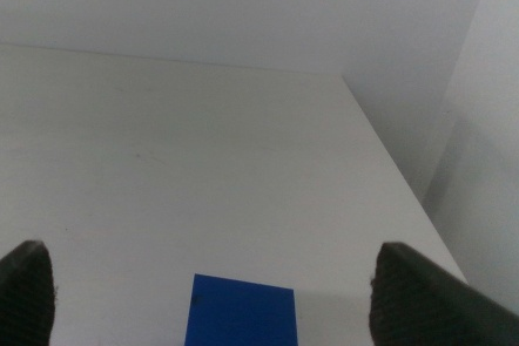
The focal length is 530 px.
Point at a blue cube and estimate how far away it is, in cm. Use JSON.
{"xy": [243, 309], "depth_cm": 25.2}
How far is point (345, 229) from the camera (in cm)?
39.3
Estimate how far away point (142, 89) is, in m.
0.564
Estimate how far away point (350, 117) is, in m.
0.564
